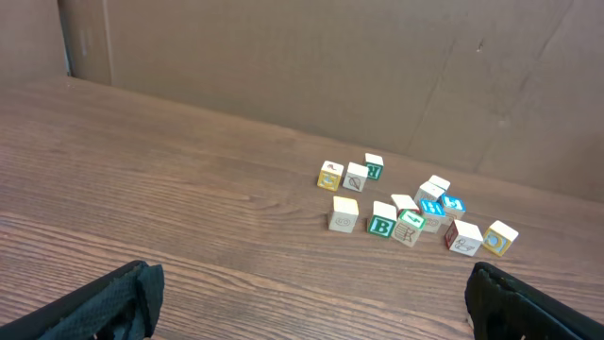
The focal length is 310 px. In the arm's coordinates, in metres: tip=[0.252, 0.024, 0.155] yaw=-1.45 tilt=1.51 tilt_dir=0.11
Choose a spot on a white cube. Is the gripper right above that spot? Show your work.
White cube: at (462, 236)
Where the gripper would land: below the image
Error right in the image ~ 0.233 m
Error up in the image ~ 0.224 m
Image right, in the arm's axes = (cos(yaw), sin(yaw)) = (cos(-1.45), sin(-1.45)) = (0.121, -0.993)
Image up, in the arm's axes = (-sin(yaw), cos(yaw)) = (0.993, 0.121)
Move = error right * image right + error up * image up = 0.233 * (0.121, -0.993) + 0.224 * (0.993, 0.121) = (0.251, -0.204) m
Target = tip + move = (0.252, 0.024) + (0.251, -0.204) = (0.503, -0.180) m
Distance to move = sqrt(0.251**2 + (-0.204)**2) = 0.323 m
Lined up (within 0.02 m)? 0.323 >= 0.02, so no
